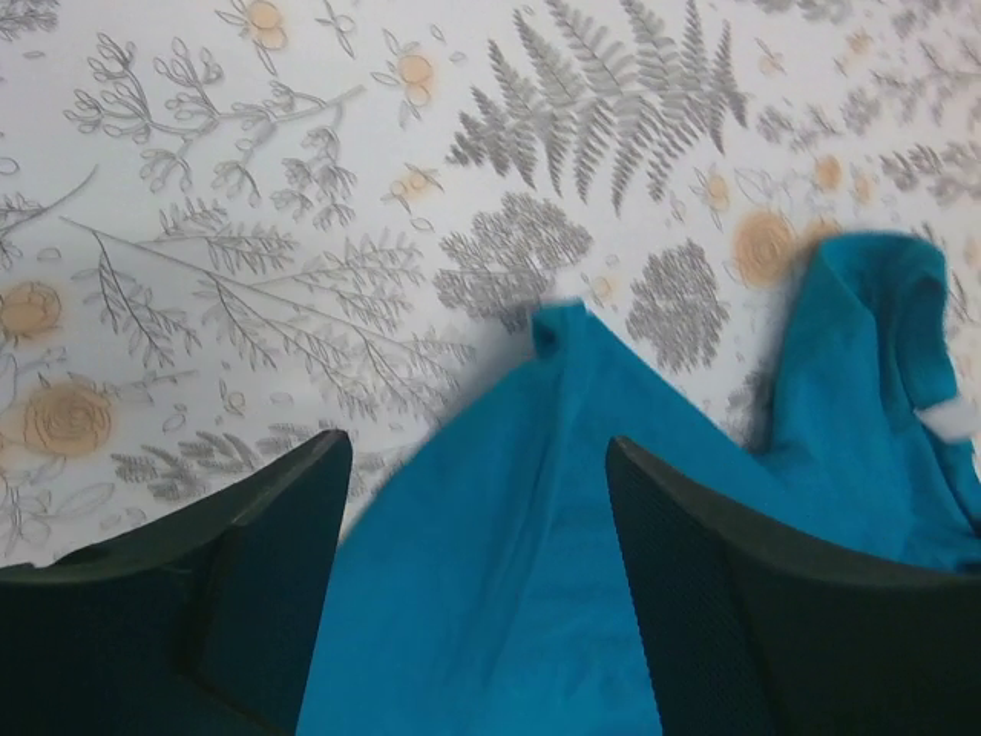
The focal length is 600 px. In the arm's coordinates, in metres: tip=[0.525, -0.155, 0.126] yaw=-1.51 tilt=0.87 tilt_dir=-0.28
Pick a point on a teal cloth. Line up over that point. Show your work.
Teal cloth: pixel (479, 612)
Going straight down, the gripper lands at: (382, 400)
Error right in the image ≈ 0.044 m
Error up in the image ≈ -0.098 m
Image right, in the arm's axes = (cos(yaw), sin(yaw)) = (cos(-1.51), sin(-1.51)) = (0.061, -0.998)
Image up, in the arm's axes = (-sin(yaw), cos(yaw)) = (0.998, 0.061)
Move = error right × image right + error up × image up = 0.044 × (0.061, -0.998) + (-0.098) × (0.998, 0.061) = (-0.095, -0.050) m
Goal = tip + move = (0.525, -0.155) + (-0.095, -0.050) = (0.430, -0.205) m
Distance to move = √((-0.095)² + (-0.050)²) = 0.107 m
Lined up to begin with (within 0.02 m)? 0.107 ≥ 0.02, so no
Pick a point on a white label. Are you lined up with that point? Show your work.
White label: pixel (952, 420)
Going straight down, the gripper lands at: (382, 400)
Error right in the image ≈ 0.295 m
Error up in the image ≈ -0.017 m
Image right, in the arm's axes = (cos(yaw), sin(yaw)) = (cos(-1.51), sin(-1.51)) = (0.061, -0.998)
Image up, in the arm's axes = (-sin(yaw), cos(yaw)) = (0.998, 0.061)
Move = error right × image right + error up × image up = 0.295 × (0.061, -0.998) + (-0.017) × (0.998, 0.061) = (0.001, -0.295) m
Goal = tip + move = (0.525, -0.155) + (0.001, -0.295) = (0.526, -0.450) m
Distance to move = √(0.001² + (-0.295)²) = 0.295 m
Lined up (within 0.02 m)? 0.295 ≥ 0.02, so no
